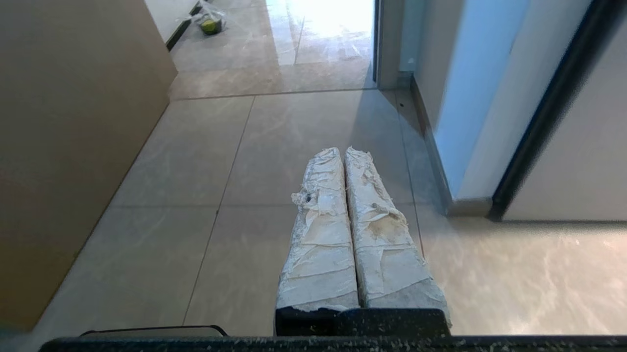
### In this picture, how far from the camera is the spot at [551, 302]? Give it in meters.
0.721 meters.

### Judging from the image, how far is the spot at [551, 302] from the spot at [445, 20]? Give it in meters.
0.777 meters.

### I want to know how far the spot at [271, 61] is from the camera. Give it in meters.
1.615 meters.

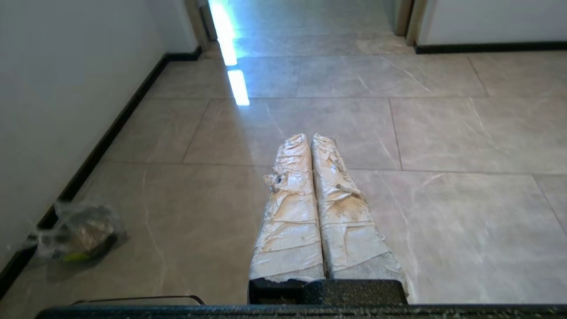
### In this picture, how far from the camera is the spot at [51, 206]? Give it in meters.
0.972 meters.

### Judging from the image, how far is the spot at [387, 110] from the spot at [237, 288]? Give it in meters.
0.888 meters.

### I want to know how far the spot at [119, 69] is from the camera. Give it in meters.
1.272 meters.

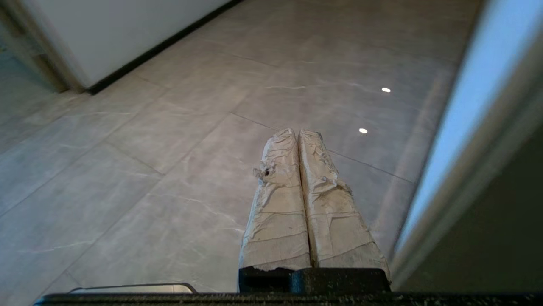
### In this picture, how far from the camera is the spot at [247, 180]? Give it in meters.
0.993 meters.

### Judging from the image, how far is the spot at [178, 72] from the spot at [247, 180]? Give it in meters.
0.867 meters.

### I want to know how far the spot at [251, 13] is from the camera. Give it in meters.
1.932 meters.

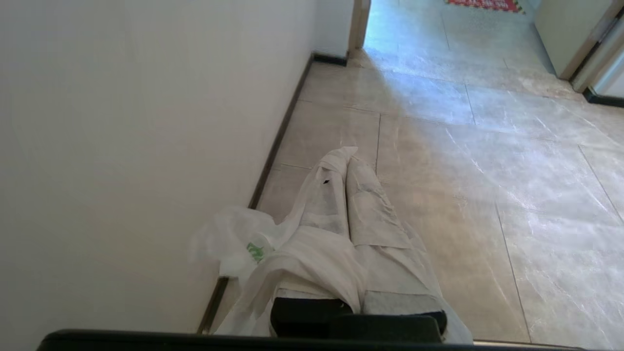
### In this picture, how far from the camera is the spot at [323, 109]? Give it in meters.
1.341 meters.

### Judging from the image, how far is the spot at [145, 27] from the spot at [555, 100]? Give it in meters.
1.796 meters.

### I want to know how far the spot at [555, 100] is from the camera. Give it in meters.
1.502 meters.

